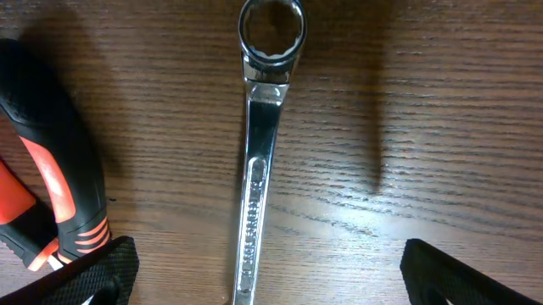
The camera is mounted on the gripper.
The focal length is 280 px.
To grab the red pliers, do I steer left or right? left
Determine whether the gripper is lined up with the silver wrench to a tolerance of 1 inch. Nope
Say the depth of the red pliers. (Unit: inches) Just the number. 3
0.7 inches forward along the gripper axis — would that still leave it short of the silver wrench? Nope
